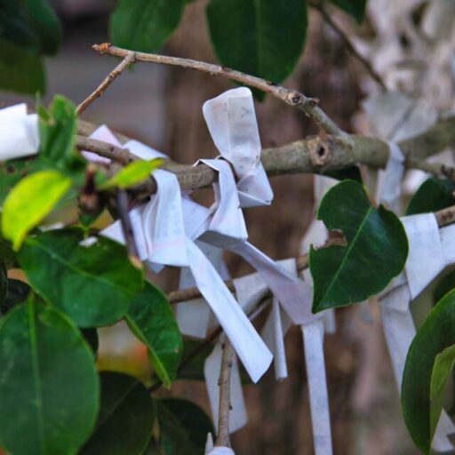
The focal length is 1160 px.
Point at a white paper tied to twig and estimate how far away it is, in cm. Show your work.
Location: (196, 263)
Opposite edges: (131, 147), (264, 371)
Size in the image = sqrt((264 - 131)^2 + (371 - 147)^2) = 261 px
Physical size: about 11.1 cm
Depth = focal length * physical size / size in the image = 1160 * 11.1 / 261 = 49.3 cm
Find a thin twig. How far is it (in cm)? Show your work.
Location: (240, 78)
Opposite edges: (96, 44), (350, 140)
Size in the image = sqrt((350 - 96)^2 + (140 - 44)^2) = 272 px
Physical size: about 12.5 cm
Depth = focal length * physical size / size in the image = 1160 * 12.5 / 272 = 53.3 cm
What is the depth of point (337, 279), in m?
0.532
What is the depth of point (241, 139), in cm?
54.1
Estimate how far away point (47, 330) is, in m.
0.442
